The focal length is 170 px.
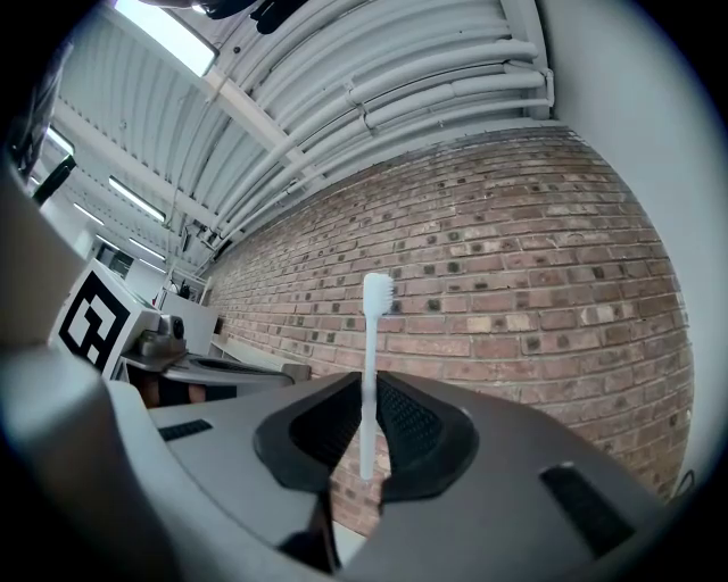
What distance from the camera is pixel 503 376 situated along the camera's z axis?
323 mm

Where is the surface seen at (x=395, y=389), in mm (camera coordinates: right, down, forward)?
(15, 56, 88)

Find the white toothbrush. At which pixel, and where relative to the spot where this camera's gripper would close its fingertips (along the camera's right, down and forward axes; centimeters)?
(371, 375), offset (0.9, 0.5, 0.3)

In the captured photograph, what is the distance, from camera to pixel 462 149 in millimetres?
675

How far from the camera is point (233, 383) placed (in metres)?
0.095

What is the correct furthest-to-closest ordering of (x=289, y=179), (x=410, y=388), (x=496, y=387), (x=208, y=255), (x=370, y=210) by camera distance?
(x=208, y=255)
(x=289, y=179)
(x=370, y=210)
(x=496, y=387)
(x=410, y=388)

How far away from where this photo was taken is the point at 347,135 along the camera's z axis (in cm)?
79.6

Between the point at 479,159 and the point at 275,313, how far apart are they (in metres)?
1.272

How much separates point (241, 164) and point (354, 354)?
2132 millimetres

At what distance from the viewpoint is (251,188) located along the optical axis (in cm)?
126.5

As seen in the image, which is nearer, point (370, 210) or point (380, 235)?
point (380, 235)

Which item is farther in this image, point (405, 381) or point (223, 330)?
point (223, 330)

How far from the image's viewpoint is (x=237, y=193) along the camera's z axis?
1.227 meters

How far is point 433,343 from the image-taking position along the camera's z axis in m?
0.440

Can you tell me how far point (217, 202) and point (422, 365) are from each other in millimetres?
3029

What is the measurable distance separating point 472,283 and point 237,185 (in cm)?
249.5

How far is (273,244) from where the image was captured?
4.145 feet

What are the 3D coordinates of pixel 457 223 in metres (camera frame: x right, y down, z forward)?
(0.310, -0.231, 0.538)
